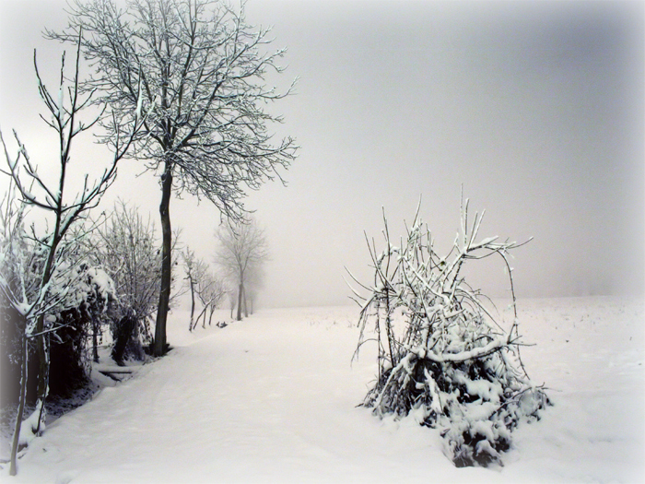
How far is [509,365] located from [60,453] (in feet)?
16.6

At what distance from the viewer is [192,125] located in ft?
27.8

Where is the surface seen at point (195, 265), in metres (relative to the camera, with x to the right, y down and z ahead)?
(-8.25, 1.56, 22.78)

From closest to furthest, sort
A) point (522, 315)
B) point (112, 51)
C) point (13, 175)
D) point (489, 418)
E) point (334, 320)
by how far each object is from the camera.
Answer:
point (13, 175), point (489, 418), point (112, 51), point (522, 315), point (334, 320)

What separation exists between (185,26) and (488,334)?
9.31 meters

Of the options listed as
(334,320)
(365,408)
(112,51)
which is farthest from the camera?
(334,320)

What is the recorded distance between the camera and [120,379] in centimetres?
716

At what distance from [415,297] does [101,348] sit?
893 centimetres

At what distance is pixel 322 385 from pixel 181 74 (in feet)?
25.5

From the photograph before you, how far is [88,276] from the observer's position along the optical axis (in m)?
6.42

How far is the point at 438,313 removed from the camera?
13.5 feet

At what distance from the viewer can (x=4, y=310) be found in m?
4.85

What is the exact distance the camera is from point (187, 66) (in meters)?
8.48

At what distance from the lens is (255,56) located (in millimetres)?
8984

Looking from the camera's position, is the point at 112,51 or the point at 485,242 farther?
the point at 112,51

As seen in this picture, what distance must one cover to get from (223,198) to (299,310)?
25.0 metres

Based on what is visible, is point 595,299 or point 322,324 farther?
point 595,299

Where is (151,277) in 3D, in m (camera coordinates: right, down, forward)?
(-4.77, 1.00, 9.77)

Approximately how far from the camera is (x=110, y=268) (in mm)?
9234

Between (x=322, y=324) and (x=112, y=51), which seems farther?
(x=322, y=324)

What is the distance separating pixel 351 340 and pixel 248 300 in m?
31.3

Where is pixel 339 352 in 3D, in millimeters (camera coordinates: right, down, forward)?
(404, 2622, 8297)

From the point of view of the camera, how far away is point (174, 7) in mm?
8914
